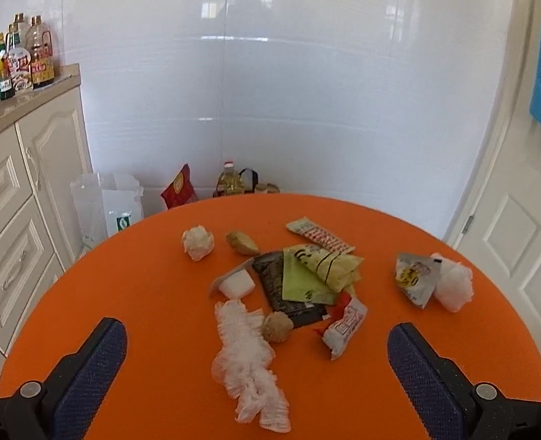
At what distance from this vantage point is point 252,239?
1.409ft

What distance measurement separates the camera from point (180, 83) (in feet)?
3.734

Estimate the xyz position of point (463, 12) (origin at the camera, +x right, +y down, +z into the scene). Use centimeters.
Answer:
(86.0, -91.6, 99.4)

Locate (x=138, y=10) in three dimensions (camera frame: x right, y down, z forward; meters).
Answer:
(-0.483, -0.789, 0.934)

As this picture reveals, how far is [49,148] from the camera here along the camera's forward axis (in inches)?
32.54

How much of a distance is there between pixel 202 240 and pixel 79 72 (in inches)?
43.12

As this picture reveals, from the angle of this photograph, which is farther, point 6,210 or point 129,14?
point 129,14

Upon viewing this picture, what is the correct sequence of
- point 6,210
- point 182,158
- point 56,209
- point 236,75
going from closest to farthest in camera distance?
point 6,210 → point 56,209 → point 236,75 → point 182,158

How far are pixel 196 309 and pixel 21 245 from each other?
28.48 inches

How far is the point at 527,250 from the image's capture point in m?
0.980

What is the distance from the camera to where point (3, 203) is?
1.982ft

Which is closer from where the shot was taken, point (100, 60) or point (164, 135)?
point (100, 60)

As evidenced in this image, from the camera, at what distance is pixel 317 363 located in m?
0.292

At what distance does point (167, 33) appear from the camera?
1.012 meters

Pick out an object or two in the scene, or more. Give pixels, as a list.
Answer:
- frilly white wrapper (249, 368)

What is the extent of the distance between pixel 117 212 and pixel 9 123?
0.589 meters

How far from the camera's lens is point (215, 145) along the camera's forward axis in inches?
51.77

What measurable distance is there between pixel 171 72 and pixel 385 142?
96.8cm
